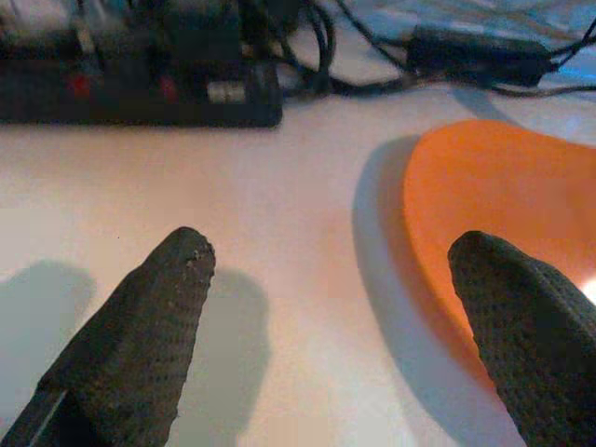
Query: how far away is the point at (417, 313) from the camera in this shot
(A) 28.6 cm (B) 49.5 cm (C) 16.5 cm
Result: (C) 16.5 cm
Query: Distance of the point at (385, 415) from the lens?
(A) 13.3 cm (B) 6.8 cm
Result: (A) 13.3 cm
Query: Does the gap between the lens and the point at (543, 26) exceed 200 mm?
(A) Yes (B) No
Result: (A) Yes
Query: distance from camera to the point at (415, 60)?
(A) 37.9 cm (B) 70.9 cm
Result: (A) 37.9 cm
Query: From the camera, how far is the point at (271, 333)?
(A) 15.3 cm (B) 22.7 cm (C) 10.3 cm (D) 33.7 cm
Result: (A) 15.3 cm
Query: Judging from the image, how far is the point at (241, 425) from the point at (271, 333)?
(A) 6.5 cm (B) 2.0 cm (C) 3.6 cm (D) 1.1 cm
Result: (C) 3.6 cm
